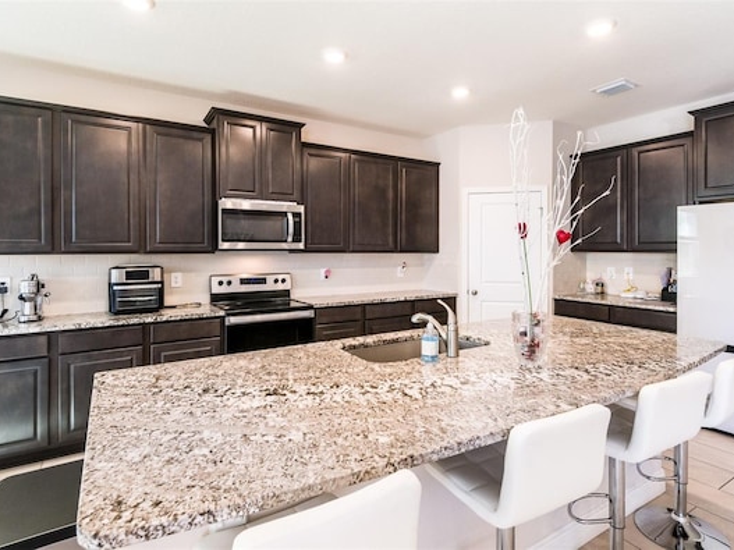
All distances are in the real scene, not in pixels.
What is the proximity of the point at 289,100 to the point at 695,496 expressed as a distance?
13.4 ft

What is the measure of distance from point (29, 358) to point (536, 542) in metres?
3.08

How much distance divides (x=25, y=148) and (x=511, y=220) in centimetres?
406

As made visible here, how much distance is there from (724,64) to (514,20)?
1.79 meters

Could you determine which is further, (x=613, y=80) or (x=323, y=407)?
(x=613, y=80)

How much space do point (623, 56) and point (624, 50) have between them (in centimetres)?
9

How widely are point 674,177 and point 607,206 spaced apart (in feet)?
2.01

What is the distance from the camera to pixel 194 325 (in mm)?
3171

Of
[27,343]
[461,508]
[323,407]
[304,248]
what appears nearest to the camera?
[323,407]

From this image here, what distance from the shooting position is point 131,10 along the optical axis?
235 cm

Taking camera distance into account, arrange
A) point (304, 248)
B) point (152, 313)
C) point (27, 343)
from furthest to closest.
point (304, 248), point (152, 313), point (27, 343)

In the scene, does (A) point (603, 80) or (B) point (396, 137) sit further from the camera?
(B) point (396, 137)

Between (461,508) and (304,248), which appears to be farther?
(304,248)

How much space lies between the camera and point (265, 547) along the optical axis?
696 millimetres

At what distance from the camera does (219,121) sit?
3440mm

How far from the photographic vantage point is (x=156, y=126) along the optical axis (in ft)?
10.7

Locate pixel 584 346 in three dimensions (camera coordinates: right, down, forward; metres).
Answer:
(1.11, 0.36, 2.11)

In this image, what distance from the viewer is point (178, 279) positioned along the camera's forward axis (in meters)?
3.62

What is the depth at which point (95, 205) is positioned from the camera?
307 cm

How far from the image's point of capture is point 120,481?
34.5 inches

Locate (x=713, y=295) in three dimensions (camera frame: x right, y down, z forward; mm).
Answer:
(2656, 160, 3142)

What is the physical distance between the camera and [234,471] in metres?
0.91

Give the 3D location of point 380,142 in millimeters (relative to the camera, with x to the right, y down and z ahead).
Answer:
(162, -1491, 4712)
